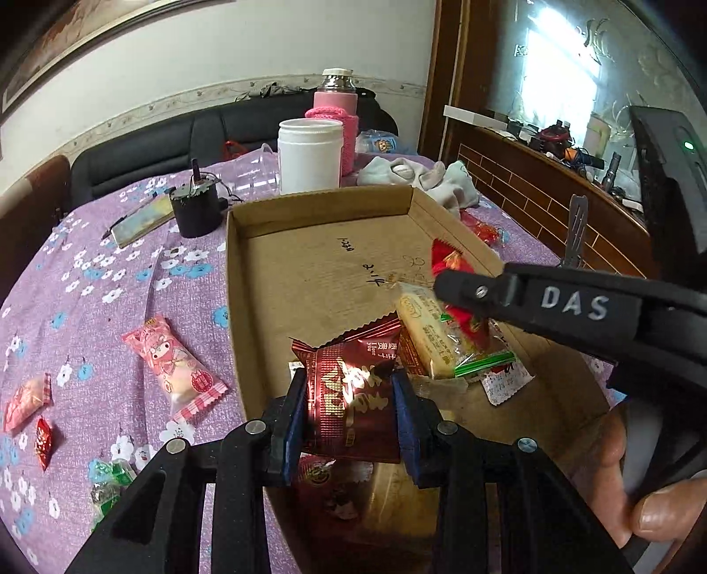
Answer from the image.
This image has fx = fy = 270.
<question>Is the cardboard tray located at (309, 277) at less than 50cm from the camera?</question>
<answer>yes</answer>
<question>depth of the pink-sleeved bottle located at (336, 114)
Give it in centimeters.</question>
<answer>33.2cm</answer>
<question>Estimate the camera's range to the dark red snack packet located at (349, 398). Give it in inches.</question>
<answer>3.8in</answer>
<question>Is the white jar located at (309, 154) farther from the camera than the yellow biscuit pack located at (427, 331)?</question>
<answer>yes</answer>
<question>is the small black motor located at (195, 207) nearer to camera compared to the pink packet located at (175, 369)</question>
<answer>no</answer>
